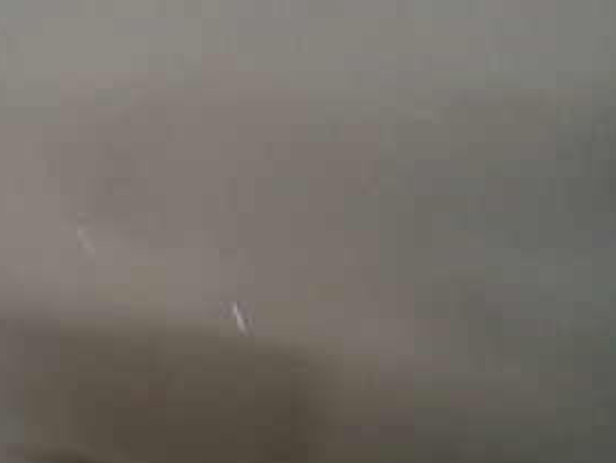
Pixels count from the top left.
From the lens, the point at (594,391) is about 7.7 in away.
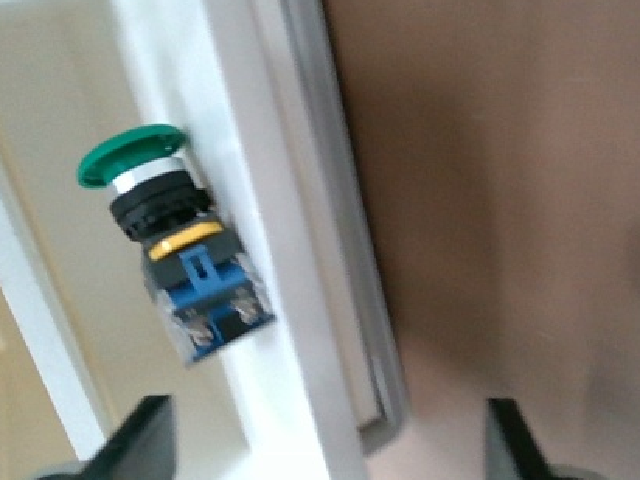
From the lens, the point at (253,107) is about 6.8 in away.
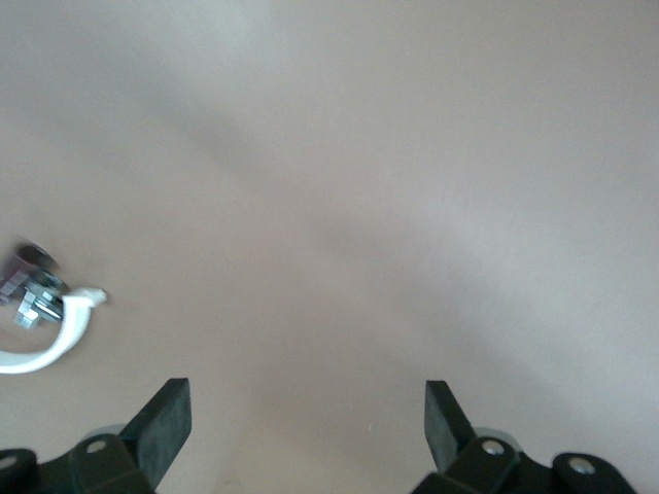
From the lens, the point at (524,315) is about 16.6 in away.
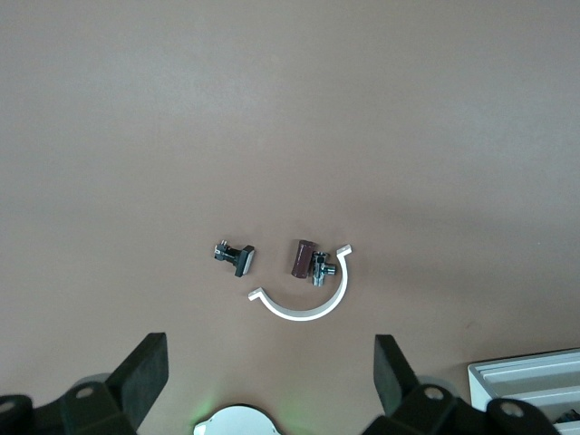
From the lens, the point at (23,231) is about 24.5 in away.
